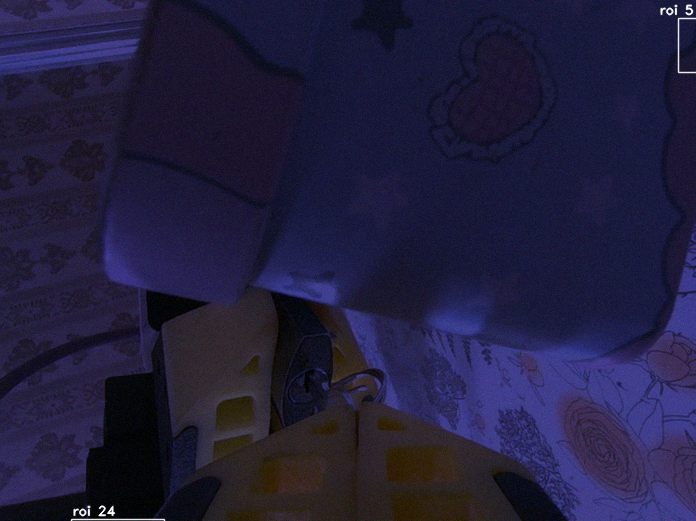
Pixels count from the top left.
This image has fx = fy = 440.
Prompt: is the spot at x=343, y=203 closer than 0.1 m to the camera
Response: Yep.

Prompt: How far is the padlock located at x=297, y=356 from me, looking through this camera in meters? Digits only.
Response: 0.106

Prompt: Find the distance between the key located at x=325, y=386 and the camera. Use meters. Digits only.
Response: 0.115

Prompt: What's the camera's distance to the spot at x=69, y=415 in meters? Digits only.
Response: 0.634

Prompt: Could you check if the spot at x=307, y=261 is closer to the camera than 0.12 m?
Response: Yep.

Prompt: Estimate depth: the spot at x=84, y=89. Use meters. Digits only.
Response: 0.698

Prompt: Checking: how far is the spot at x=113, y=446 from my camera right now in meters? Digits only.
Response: 0.149

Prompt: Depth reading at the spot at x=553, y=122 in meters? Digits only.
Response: 0.061

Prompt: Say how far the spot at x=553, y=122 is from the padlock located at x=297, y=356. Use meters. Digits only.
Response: 0.075

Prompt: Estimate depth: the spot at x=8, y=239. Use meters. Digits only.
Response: 0.649

